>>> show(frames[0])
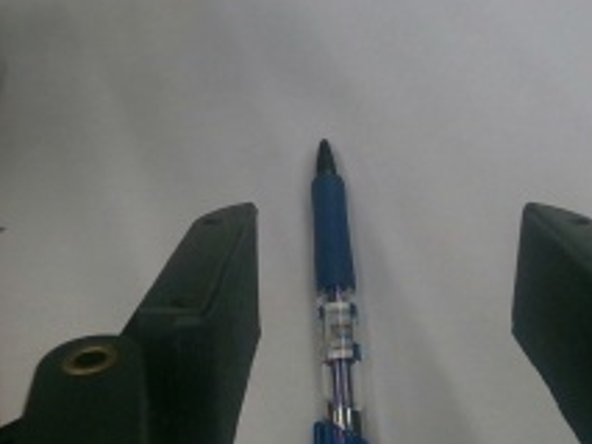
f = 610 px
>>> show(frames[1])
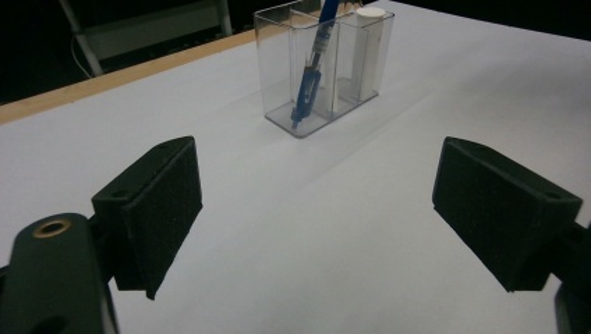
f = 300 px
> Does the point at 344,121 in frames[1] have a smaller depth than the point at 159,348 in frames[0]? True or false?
false
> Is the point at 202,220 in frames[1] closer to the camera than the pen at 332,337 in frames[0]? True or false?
false
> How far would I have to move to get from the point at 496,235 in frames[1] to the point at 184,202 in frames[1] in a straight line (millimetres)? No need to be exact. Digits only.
88
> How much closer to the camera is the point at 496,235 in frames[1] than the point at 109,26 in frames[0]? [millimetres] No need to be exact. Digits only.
176
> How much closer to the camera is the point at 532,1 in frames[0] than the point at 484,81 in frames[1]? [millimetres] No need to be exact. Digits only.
134
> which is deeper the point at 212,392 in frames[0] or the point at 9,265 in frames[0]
point at 9,265 in frames[0]
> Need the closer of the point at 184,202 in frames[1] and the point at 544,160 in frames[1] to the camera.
point at 184,202 in frames[1]
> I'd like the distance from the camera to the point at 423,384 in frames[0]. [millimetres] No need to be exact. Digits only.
173
